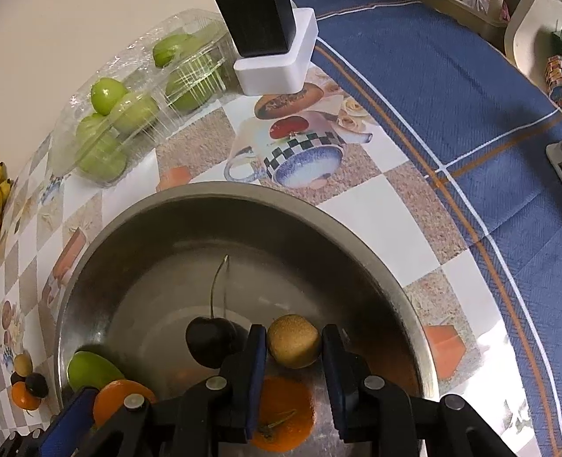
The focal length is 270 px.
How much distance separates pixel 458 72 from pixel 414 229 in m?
0.164

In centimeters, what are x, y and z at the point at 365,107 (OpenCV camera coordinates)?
(5.7, -8.6, 16.7)

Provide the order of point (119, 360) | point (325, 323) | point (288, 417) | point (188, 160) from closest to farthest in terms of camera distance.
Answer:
point (288, 417) → point (325, 323) → point (119, 360) → point (188, 160)

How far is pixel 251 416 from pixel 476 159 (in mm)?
182

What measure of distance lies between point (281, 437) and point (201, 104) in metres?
0.230

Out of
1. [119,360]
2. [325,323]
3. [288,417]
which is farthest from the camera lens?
[119,360]

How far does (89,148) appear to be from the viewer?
0.173 metres

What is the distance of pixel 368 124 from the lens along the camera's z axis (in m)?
0.160

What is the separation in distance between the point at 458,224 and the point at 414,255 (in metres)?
0.034

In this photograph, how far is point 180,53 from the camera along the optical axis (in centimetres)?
18.4

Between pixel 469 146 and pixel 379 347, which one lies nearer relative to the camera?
pixel 379 347

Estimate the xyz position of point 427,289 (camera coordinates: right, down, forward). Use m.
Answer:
(0.073, 0.029, 0.117)

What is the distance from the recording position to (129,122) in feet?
0.568

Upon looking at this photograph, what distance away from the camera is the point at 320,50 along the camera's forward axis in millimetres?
203

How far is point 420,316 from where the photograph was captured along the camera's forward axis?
11.3cm

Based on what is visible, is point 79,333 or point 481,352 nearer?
point 481,352

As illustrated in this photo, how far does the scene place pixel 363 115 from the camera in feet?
0.537

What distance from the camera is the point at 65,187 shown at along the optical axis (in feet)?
0.757

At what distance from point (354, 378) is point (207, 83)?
0.215 metres

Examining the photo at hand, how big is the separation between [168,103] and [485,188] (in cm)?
22.7

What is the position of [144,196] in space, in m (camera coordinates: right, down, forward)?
(-0.104, -0.027, 0.186)

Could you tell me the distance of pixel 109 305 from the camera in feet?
0.503

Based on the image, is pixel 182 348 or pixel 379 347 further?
pixel 182 348
